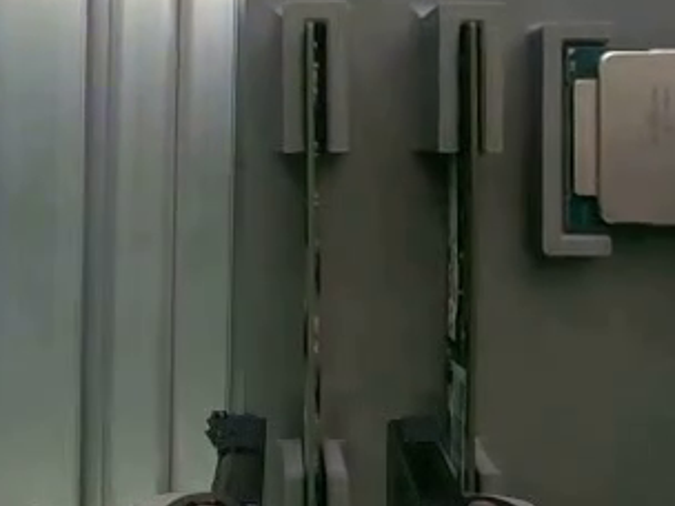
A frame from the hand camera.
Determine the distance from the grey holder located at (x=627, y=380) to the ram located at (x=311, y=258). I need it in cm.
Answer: 9.3 cm
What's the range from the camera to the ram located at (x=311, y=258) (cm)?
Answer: 20.7 cm
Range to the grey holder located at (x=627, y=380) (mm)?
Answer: 237 mm
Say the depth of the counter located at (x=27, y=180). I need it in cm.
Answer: 22.5 cm
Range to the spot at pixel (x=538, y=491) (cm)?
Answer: 23.8 cm
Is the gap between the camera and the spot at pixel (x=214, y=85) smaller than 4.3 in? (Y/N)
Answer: N
